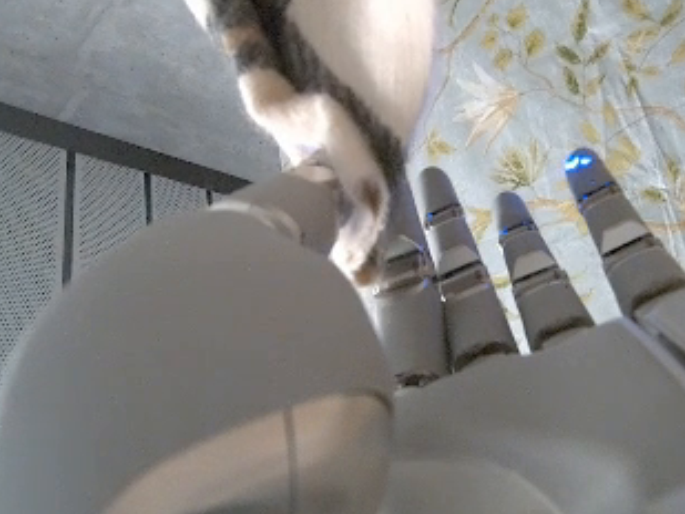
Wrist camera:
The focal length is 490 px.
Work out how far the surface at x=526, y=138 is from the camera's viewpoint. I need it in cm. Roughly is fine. Looks like 58 cm.
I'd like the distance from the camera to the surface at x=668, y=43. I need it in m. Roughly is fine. Depth: 0.47 m.
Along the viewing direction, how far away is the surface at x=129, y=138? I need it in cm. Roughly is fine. Roughly 161 cm from the viewpoint.
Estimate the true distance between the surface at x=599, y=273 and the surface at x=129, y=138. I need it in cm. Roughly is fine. It comes to 147 cm.
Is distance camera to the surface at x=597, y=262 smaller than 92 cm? yes
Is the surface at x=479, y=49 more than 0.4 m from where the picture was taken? yes
